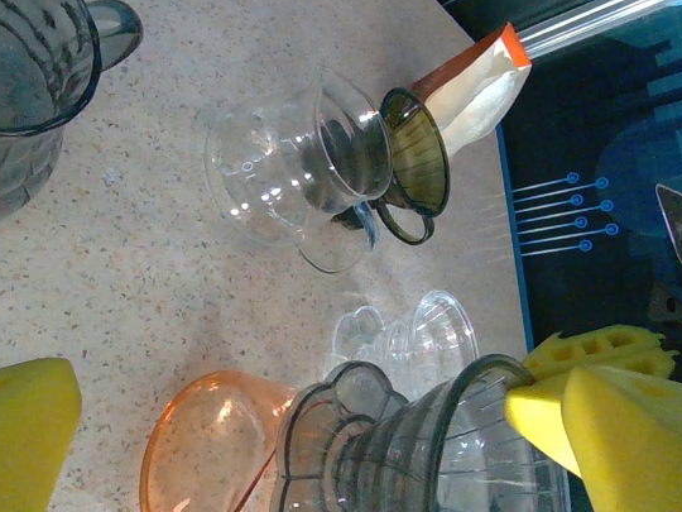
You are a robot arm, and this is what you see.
side offset from the gripper to the dark mug located at (416, 151):
right 84mm
the dark mug located at (416, 151) forward separation from the gripper tips along the gripper's axis:
343mm
